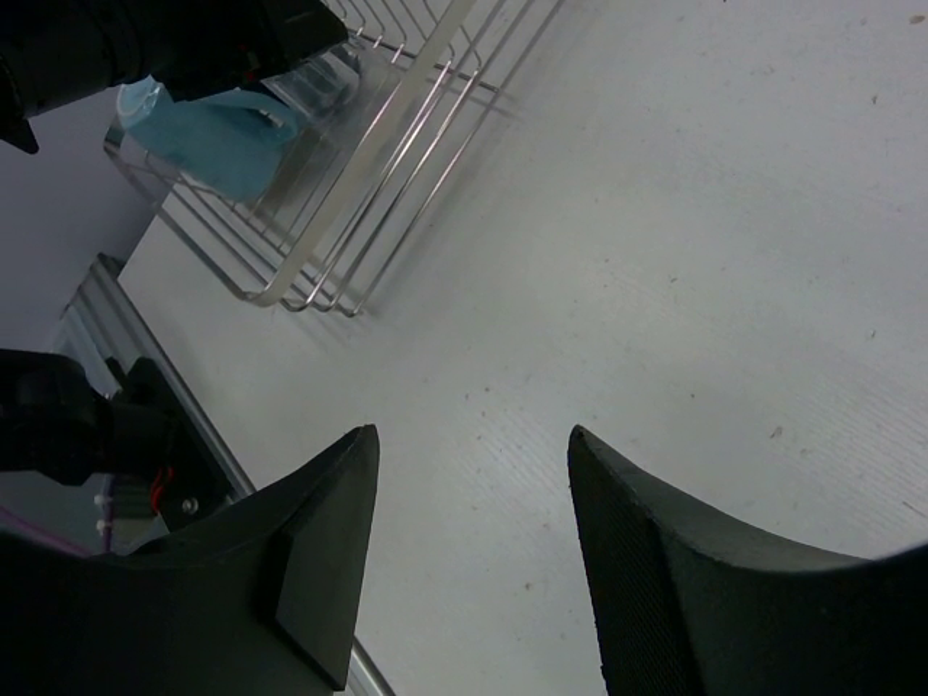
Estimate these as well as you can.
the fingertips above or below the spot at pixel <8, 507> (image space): above
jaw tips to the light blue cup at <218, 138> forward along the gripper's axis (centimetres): 34
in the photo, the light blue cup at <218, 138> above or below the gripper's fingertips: above
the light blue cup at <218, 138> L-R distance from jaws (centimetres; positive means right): -21
